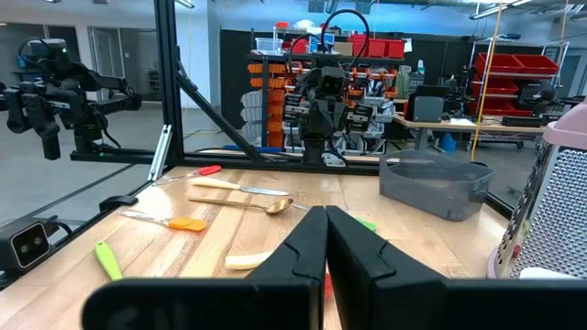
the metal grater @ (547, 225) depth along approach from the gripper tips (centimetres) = 16.7
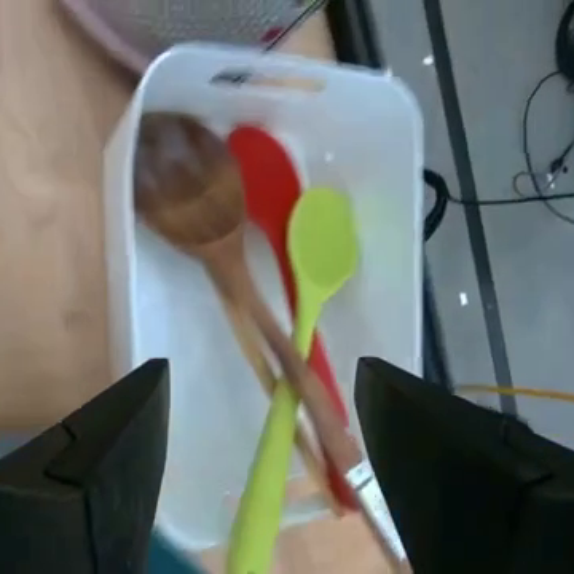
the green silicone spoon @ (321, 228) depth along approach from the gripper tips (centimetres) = 16.2
